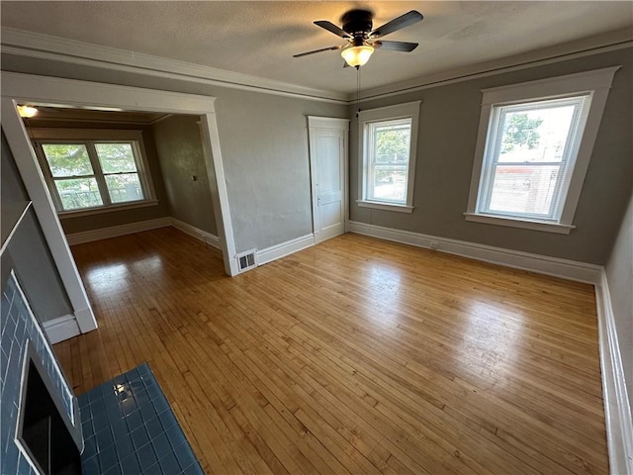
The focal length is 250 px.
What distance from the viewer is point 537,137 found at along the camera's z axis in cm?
306

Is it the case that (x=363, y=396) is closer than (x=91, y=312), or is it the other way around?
(x=363, y=396)

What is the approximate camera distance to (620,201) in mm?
2646

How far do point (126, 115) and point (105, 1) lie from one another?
4.39 m

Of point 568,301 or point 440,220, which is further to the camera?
point 440,220

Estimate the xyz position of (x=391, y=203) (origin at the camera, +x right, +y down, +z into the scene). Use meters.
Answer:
(1.36, -0.62, 4.59)

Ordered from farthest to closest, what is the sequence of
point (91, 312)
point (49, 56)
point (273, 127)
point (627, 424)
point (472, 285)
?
1. point (273, 127)
2. point (472, 285)
3. point (91, 312)
4. point (49, 56)
5. point (627, 424)

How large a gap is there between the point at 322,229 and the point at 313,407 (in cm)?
341

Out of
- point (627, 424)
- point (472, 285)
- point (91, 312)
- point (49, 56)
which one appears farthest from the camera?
point (472, 285)

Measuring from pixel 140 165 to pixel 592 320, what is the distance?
7.93 metres

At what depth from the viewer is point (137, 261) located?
4.27 m

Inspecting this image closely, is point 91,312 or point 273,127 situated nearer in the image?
point 91,312

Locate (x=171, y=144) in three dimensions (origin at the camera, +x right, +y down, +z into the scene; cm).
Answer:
(-300, -192, 523)

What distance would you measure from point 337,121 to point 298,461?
460cm

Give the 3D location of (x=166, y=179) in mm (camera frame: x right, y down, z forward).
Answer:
(-3558, -1374, 6000)

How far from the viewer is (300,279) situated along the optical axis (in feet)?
11.3

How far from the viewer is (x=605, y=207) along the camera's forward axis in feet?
9.01

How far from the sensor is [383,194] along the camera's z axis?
4727 millimetres

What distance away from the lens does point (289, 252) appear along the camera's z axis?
4.32 m

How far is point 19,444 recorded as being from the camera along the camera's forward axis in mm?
880

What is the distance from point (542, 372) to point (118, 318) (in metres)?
3.93

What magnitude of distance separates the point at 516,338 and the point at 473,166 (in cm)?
232

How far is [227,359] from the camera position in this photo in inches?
83.4
